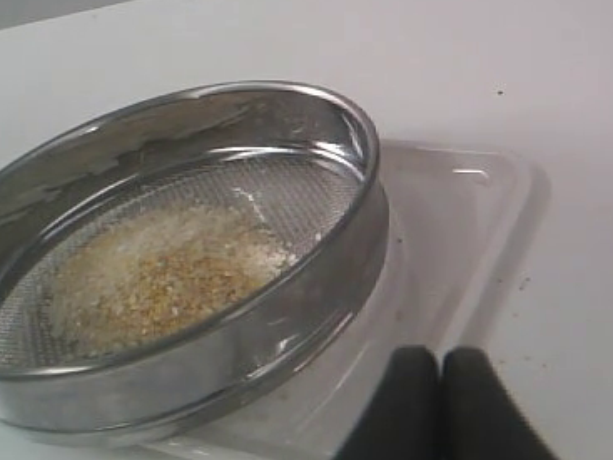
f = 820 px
Query: is it lined up with the tray at (x=470, y=203) within 2 inches or not
Result: no
Query: What's the horizontal offset of the sieve at (x=344, y=248) from the tool tip in this view?
Result: left: 1.3 inches
Query: Could you estimate how far the sieve at (x=344, y=248) is from the camera?
Result: 13.5 inches
